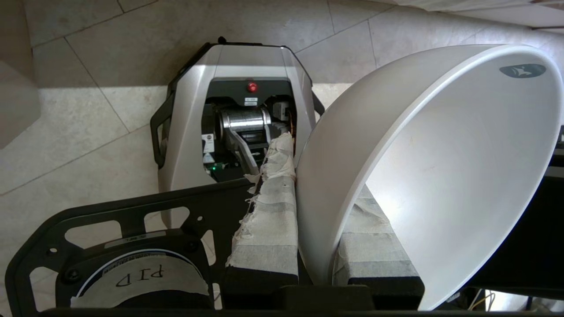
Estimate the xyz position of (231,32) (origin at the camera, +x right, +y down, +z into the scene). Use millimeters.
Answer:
(-183, -475, 1029)

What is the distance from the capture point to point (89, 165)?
97.2 cm

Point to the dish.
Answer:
(440, 176)

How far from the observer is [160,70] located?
969 millimetres

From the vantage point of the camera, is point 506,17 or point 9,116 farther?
point 506,17

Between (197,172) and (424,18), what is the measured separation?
1.327 m

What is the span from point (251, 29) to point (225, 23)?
9.8 cm

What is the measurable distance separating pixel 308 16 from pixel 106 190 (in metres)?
1.014

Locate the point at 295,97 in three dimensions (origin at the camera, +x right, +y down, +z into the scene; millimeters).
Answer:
(46, -217, 950)

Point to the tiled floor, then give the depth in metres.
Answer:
(79, 115), 0.912 metres

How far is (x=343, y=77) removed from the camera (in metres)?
1.303

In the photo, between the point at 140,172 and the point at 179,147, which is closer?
the point at 179,147

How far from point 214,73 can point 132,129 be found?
1.324 ft

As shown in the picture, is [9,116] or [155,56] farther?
[155,56]

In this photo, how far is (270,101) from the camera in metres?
0.976

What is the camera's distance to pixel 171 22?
0.935 m

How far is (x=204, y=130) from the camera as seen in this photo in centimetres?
89.4

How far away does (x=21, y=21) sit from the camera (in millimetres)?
717

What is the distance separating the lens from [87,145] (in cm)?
95.0
